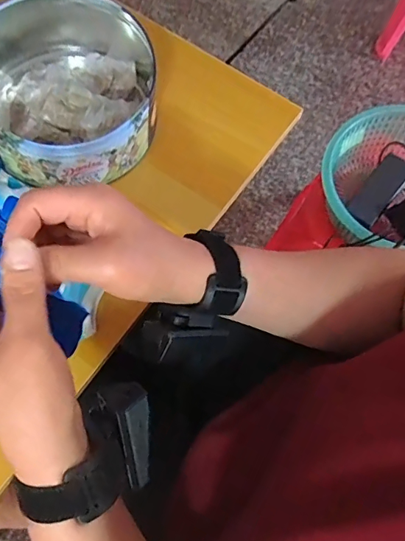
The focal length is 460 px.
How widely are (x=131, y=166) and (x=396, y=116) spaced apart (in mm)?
440

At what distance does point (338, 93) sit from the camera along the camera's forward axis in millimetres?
1158

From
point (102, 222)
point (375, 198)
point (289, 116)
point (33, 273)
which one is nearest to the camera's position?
point (33, 273)

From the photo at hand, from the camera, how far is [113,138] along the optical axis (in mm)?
437

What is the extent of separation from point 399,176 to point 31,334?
618mm

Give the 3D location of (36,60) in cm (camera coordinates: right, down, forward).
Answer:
(-18.9, -23.5, 52.8)

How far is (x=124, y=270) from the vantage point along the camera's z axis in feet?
0.935

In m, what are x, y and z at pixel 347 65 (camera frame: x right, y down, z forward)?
(0.334, -0.475, 1.175)

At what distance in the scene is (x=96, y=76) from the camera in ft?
1.627

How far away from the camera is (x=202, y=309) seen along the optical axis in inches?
13.23

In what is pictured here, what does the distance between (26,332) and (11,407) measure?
41mm

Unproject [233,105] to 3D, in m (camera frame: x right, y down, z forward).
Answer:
(0.031, -0.180, 0.534)

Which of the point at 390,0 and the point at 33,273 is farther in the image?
the point at 390,0

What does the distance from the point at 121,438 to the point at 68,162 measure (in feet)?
0.864

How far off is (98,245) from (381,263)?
0.233 metres

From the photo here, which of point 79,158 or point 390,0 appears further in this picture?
point 390,0

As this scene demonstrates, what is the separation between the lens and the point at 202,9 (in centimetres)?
121.0

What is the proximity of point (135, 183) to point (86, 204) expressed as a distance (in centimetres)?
20.4

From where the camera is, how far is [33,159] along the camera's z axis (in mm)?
433

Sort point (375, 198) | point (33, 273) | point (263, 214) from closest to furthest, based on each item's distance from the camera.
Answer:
1. point (33, 273)
2. point (375, 198)
3. point (263, 214)

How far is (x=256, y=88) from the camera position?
0.535 metres

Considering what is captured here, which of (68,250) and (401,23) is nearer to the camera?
(68,250)

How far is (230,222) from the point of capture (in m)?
1.021
